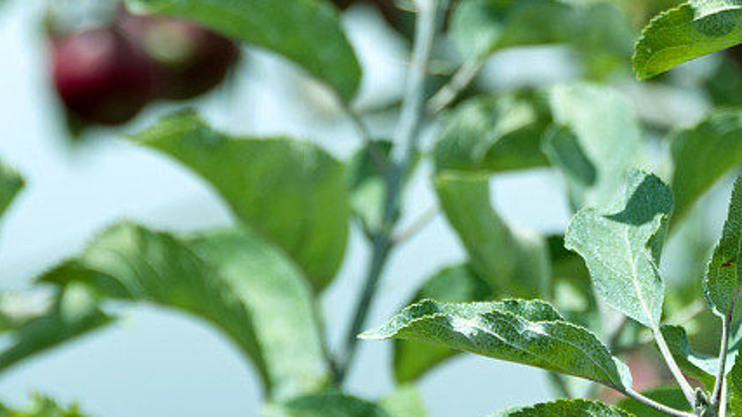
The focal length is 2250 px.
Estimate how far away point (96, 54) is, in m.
1.53
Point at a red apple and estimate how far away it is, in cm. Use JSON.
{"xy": [101, 75], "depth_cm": 152.6}
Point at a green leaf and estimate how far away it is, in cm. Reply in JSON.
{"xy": [212, 294], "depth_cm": 78.3}
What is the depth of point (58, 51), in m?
1.57
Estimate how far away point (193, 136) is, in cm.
76.0
